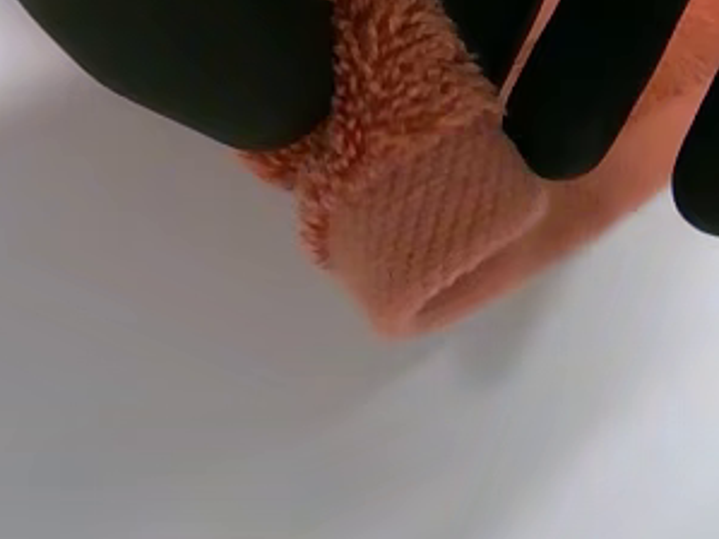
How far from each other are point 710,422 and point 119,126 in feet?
0.470

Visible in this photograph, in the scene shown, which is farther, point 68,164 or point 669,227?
point 669,227

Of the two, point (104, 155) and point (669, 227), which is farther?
point (669, 227)

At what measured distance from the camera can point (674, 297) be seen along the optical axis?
0.219m

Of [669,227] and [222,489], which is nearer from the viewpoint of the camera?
[222,489]

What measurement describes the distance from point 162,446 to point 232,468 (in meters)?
0.012

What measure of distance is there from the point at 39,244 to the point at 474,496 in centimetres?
9.2

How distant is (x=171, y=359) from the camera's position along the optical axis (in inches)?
6.63

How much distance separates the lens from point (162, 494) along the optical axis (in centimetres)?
16.3

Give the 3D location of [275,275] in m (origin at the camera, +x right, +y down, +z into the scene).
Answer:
(-0.015, 0.001, 0.179)

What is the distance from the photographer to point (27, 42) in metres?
0.173

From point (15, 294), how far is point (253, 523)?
0.055m

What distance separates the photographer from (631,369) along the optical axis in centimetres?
20.8

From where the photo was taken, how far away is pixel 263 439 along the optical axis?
17.1 centimetres

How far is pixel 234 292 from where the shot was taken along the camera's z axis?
0.577 ft

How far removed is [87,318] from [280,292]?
0.034 m

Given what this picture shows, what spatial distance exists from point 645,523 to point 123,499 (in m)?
0.107

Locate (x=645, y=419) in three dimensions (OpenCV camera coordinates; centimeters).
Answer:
(6.3, 3.3, 20.6)

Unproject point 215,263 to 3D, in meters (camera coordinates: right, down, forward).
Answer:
(-0.026, -0.001, 0.176)

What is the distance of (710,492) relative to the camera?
208mm

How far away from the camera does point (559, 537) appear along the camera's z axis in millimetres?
189
